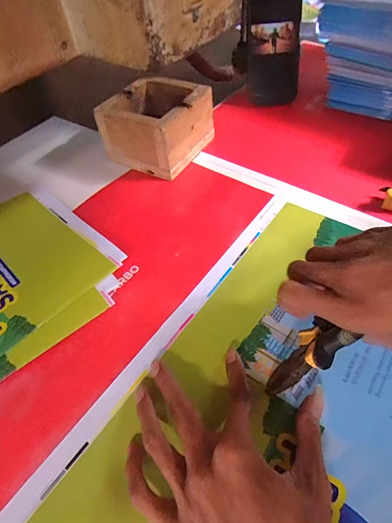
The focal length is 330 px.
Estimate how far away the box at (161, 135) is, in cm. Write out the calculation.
Edge pixels: (97, 128), (214, 128)
Real size ≈ 17.0 cm
Size in the image = 214 - 97 = 117 px
Distance = focal length × real size / size in the image = 330 × 17.0 / 117 = 47.9 cm
